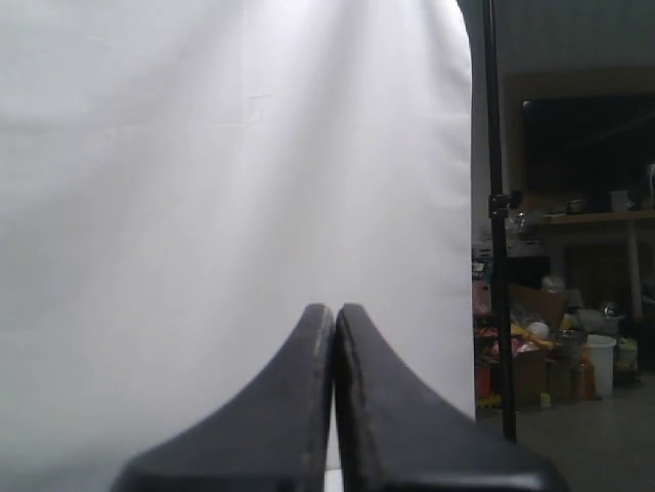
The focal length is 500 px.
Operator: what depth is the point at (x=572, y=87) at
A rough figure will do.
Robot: ~3.8 m
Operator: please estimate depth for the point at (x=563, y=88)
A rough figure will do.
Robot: ~3.8 m
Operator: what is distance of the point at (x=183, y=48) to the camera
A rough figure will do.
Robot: ~0.7 m
